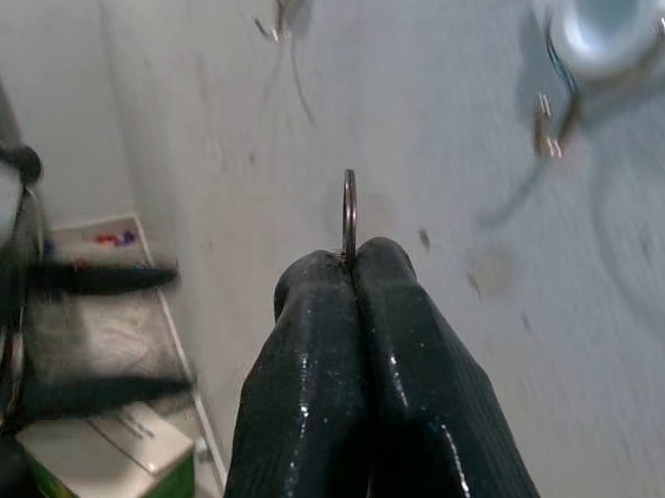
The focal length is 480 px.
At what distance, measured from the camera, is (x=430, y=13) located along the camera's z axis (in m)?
0.197

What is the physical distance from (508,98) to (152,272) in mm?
195

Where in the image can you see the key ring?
(351, 209)

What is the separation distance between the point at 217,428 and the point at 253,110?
0.733 meters

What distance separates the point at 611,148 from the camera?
141 millimetres

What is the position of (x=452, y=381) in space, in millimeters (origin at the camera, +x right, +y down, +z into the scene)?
(15, 17, 61)

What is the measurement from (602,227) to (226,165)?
0.446 metres

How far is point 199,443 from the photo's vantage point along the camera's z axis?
1.018 meters

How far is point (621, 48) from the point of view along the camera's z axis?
0.432ft

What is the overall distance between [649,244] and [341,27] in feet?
0.638

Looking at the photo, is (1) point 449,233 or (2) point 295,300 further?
(1) point 449,233

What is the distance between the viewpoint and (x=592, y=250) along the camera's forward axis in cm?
15.4

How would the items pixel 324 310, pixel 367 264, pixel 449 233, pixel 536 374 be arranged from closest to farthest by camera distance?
pixel 324 310 → pixel 367 264 → pixel 536 374 → pixel 449 233

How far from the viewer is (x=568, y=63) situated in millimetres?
144

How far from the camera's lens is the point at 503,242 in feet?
0.604

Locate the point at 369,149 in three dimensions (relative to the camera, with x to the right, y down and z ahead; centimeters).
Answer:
(1.9, -5.4, 25.7)

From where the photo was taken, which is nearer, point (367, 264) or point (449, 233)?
point (367, 264)

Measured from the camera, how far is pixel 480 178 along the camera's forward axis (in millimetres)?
188
